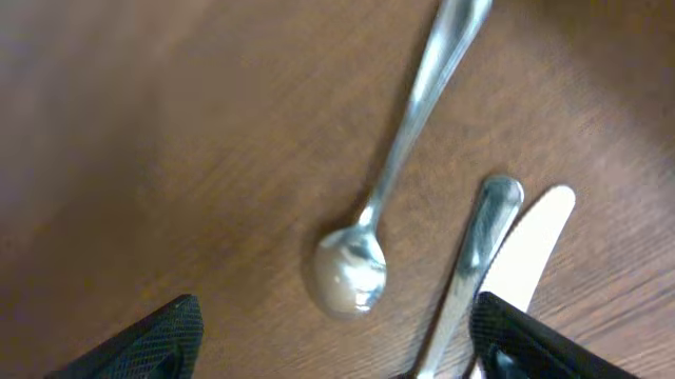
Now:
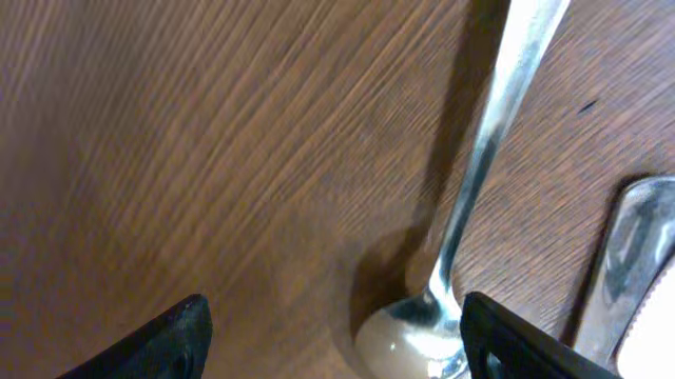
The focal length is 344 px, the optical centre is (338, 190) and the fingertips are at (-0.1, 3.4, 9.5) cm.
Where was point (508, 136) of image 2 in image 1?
[421, 139]
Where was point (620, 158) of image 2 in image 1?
[483, 164]
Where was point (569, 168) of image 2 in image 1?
[454, 166]
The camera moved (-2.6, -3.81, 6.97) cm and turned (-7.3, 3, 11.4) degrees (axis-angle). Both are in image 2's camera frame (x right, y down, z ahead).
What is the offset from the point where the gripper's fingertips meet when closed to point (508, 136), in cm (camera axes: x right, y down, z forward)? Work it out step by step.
Same point in image 1: (421, 139)
Lens distortion: small
Corrected for the turn = (421, 139) rotated by (7.3, -3, -11.4) degrees = (388, 80)
Parallax in x = 388 - 508 = -120 px
Pixels from centre = 388 - 338 = 50 px
Depth = (focal length * move right - pixels from centre * move ahead) / parallax = (344 * (-2.6) - 50 * 6.97) / (-120) = (-894.4 - 348.5) / (-120) = -1242.9 / (-120) = 10.4 cm
Right of the camera = (x - centre x) * depth / focal length = (508 - 338) * 10.4 / 344 = 5.1 cm
Down from the camera = (y - centre y) * depth / focal length = (136 - 190) * 10.4 / 344 = -1.6 cm
Offset = (right, down, depth) - fingertips = (5.1, -1.6, 10.4) - (-0.1, 3.4, 9.5) = (5.2, -5.0, 0.9) cm
Would closing now pinch that exact spot? no
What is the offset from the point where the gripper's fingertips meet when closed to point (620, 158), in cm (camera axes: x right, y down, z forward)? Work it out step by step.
Same point in image 1: (483, 164)
Lens distortion: small
Corrected for the turn = (483, 164) rotated by (7.3, -3, -11.4) degrees = (453, 94)
Parallax in x = 453 - 620 = -167 px
Pixels from centre = 453 - 338 = 115 px
Depth = (focal length * move right - pixels from centre * move ahead) / parallax = (344 * (-2.6) - 115 * 6.97) / (-167) = (-894.4 - 801.55) / (-167) = -1695.95 / (-167) = 10.2 cm
Right of the camera = (x - centre x) * depth / focal length = (620 - 338) * 10.2 / 344 = 8.4 cm
Down from the camera = (y - centre y) * depth / focal length = (158 - 190) * 10.2 / 344 = -0.9 cm
Offset = (right, down, depth) - fingertips = (8.4, -0.9, 10.2) - (-0.1, 3.4, 9.5) = (8.5, -4.3, 0.7) cm
Would closing now pinch that exact spot? no
